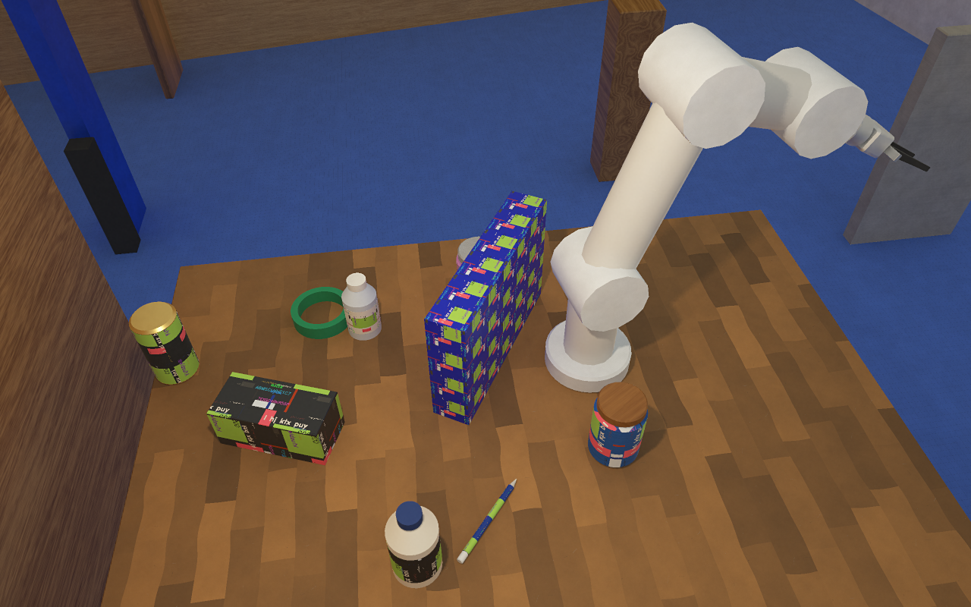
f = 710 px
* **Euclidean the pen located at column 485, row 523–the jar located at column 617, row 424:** 21.3 cm
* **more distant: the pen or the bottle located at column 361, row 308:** The bottle
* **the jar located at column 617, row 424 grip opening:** 6.8 cm
